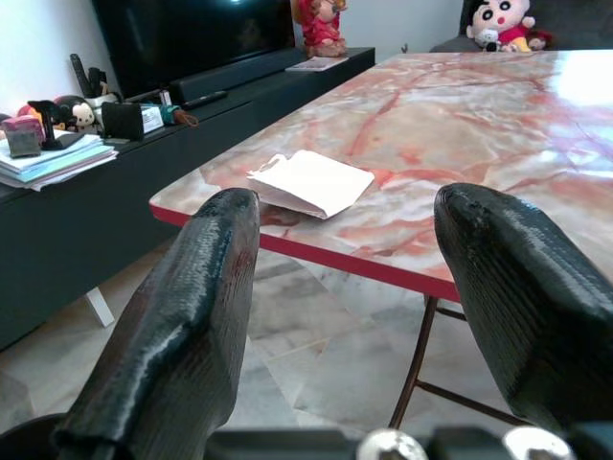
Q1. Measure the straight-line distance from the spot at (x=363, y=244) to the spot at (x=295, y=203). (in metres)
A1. 0.069 m

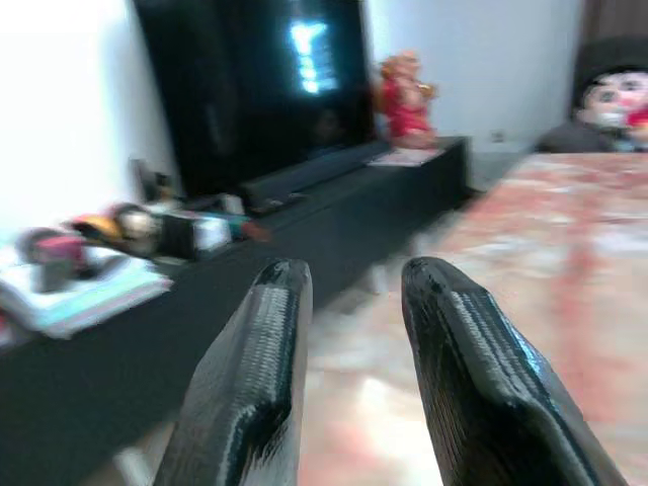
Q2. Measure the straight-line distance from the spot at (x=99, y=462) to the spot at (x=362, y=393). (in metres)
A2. 0.837 m

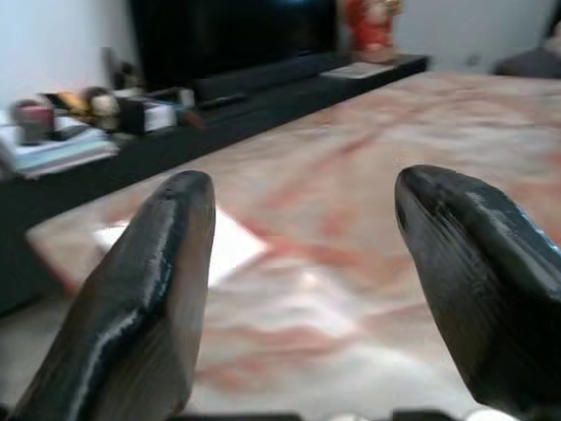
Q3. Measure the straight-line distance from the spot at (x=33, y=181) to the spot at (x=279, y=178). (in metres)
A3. 0.768 m

